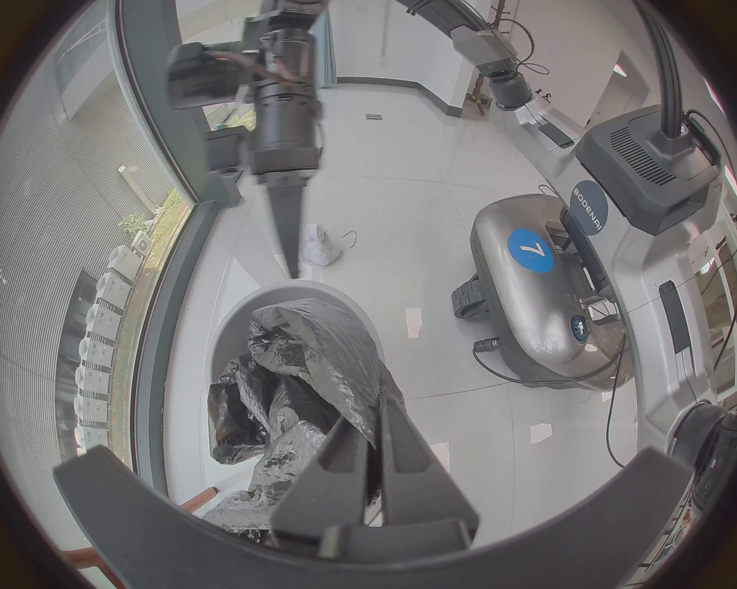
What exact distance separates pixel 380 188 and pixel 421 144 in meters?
0.55

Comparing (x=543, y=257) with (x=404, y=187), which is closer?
(x=543, y=257)

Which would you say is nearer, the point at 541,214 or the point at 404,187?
the point at 541,214

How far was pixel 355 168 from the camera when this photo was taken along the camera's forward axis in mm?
781

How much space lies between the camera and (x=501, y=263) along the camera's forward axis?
1.015 feet

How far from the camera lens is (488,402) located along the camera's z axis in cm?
41.5

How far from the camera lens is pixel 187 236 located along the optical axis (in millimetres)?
514

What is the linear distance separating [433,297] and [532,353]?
0.30 metres

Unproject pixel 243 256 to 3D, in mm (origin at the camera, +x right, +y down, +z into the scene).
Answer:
(-390, -118, 554)

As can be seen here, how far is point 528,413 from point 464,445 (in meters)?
0.21

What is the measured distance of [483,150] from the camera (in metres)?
1.01

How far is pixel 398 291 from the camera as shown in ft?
1.75

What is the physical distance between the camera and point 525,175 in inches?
37.05

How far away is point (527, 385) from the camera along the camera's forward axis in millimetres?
421

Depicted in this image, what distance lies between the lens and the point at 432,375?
0.44m

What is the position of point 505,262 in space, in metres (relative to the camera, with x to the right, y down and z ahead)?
(0.240, -0.056, 0.305)

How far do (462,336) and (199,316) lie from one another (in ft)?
2.40

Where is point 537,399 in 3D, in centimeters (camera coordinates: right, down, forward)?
(47.8, 29.6, 41.5)

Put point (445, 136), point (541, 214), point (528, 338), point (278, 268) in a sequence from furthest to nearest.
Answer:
point (445, 136)
point (278, 268)
point (541, 214)
point (528, 338)

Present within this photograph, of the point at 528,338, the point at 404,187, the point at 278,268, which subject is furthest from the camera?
the point at 404,187

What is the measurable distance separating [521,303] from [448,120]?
176.8cm

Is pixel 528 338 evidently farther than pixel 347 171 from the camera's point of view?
No

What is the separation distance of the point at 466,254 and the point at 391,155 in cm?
63.9
